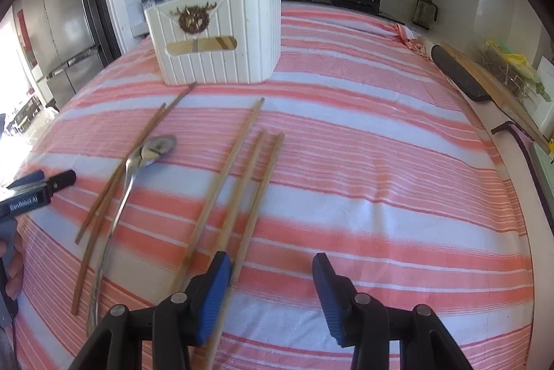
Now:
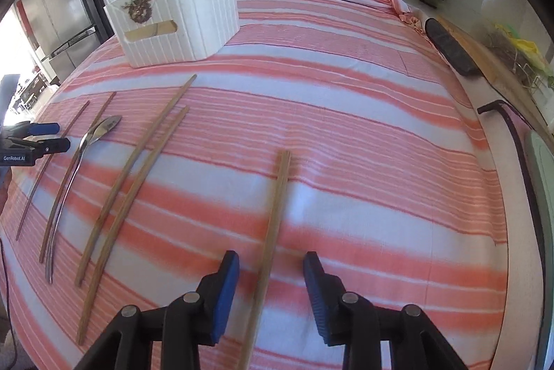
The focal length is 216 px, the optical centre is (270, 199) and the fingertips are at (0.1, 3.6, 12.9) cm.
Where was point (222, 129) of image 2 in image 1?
[318, 157]
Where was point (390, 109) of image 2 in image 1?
[437, 138]
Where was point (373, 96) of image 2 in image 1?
[423, 128]
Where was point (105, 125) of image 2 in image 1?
[152, 146]
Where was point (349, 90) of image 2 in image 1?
[405, 122]
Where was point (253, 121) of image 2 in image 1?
[344, 150]
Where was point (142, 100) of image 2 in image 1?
[199, 120]
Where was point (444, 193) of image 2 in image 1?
[483, 203]
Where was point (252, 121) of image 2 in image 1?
[342, 150]
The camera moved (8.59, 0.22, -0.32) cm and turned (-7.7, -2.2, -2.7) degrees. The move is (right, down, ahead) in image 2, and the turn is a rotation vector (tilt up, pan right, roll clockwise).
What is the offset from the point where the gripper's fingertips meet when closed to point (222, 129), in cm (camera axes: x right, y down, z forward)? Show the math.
Match in image 1: (318, 157)
Lens distortion: small
Corrected for the turn = (318, 157) rotated by (7.7, 2.2, 2.7) degrees = (331, 128)
Disparity in x = 331 - 222 = 109 px
Pixels from centre = 331 - 270 = 61 px
Depth = (focal length · move right - pixels from centre · move ahead) / disparity = (216 · 8.59 - 61 · (-0.32)) / 109 = (1855.44 - (-19.52)) / 109 = 1874.96 / 109 = 17.2 cm
Right of the camera ≈ -4.0 cm
Down from the camera ≈ -5.8 cm
From the fingertips = (right, down, depth) - fingertips = (-4.0, -5.8, 17.2) - (0.1, 3.6, 12.9) = (-4.1, -9.4, 4.3) cm
Is that point where the fingertips would close? no
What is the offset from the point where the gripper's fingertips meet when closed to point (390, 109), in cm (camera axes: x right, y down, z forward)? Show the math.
Match in image 1: (437, 138)
Lens distortion: too large to triangulate
Depth by eye ≈ 17.1 cm
Right of the camera ≈ 11.5 cm
Down from the camera ≈ -8.6 cm
From the fingertips = (right, down, depth) - fingertips = (11.5, -8.6, 17.1) - (0.1, 3.6, 12.9) = (11.4, -12.2, 4.2) cm
Is that point where the fingertips would close? no
